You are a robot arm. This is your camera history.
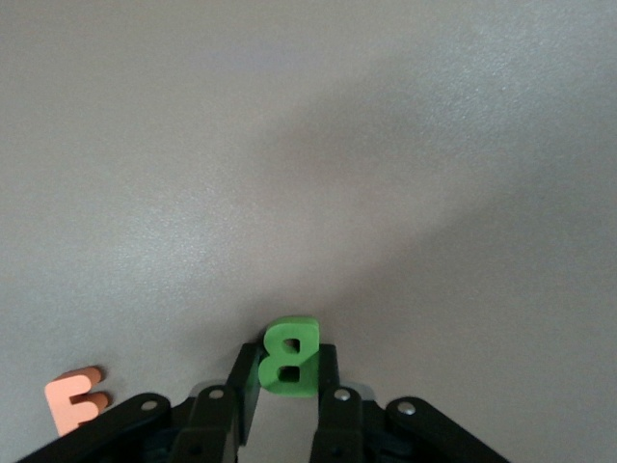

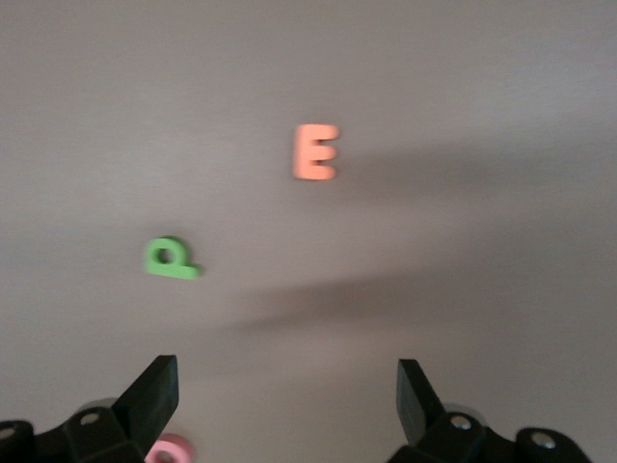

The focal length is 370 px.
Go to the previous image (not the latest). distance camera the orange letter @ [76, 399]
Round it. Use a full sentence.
The distance between the lens and the orange letter @ [76, 399] is 16 cm.
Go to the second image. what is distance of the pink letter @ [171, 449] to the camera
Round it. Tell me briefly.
The depth of the pink letter @ [171, 449] is 27 cm.
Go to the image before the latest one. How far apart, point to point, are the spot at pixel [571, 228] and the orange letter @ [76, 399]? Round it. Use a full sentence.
The segment joining the spot at pixel [571, 228] and the orange letter @ [76, 399] has a length of 22 cm.
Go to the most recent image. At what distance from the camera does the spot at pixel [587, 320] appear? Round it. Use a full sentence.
The distance between the lens and the spot at pixel [587, 320] is 24 cm.
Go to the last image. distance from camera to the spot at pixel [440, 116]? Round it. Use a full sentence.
The range from the camera to the spot at pixel [440, 116] is 22 cm.
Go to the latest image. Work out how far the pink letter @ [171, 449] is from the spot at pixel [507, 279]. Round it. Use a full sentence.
A straight line from the pink letter @ [171, 449] to the spot at pixel [507, 279] would be 26 cm long.
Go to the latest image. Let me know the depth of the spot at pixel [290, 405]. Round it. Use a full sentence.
The distance from the camera to the spot at pixel [290, 405] is 26 cm.
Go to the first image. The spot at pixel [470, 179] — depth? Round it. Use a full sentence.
In camera coordinates, the spot at pixel [470, 179] has a depth of 15 cm.
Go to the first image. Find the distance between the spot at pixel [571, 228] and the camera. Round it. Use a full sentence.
Relative to the camera, the spot at pixel [571, 228] sits at a depth of 15 cm.
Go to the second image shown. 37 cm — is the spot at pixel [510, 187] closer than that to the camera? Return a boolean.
true
